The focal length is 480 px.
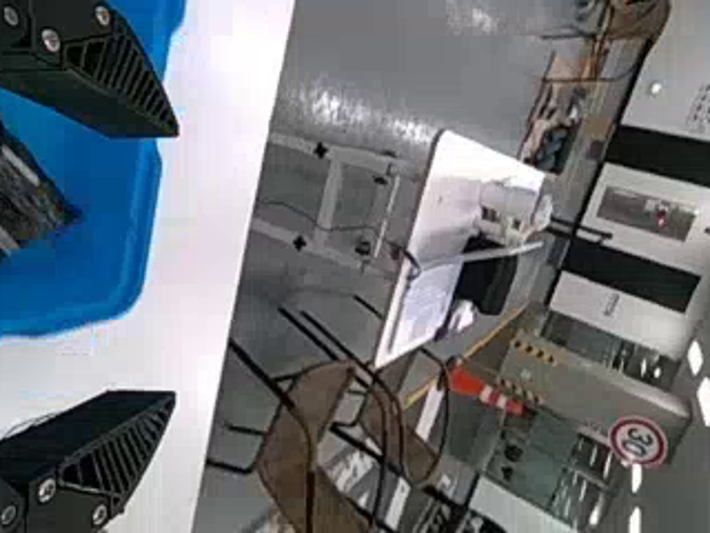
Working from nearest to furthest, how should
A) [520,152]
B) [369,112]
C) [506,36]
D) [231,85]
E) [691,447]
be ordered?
[231,85], [369,112], [506,36], [520,152], [691,447]

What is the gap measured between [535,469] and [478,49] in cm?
798.7

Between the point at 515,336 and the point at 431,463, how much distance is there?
6.217m

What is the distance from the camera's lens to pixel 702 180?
809.4 centimetres

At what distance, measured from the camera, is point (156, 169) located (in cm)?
32.2

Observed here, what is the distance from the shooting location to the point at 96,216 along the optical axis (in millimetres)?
334

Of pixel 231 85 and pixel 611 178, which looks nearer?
pixel 231 85

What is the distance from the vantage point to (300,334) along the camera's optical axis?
223.6 centimetres

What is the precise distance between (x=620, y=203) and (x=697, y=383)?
3.384 m

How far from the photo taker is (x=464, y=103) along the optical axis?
292.0cm

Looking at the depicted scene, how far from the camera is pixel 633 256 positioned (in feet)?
28.806

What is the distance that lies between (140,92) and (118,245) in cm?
21.5

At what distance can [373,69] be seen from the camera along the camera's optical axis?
2015 mm

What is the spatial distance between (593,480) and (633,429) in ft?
15.636

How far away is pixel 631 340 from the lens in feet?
28.989

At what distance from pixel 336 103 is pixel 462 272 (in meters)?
0.881

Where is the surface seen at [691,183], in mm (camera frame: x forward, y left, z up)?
(8176, -5722, 1422)

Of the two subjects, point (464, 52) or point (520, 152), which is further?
point (520, 152)

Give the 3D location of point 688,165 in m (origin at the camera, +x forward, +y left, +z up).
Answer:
(8.161, -5.676, 1.722)

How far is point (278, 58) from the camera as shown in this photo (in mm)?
483

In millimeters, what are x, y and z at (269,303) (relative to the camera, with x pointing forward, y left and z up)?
(1956, 349, -149)

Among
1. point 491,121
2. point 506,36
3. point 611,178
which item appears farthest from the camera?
point 611,178

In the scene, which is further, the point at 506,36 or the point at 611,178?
the point at 611,178
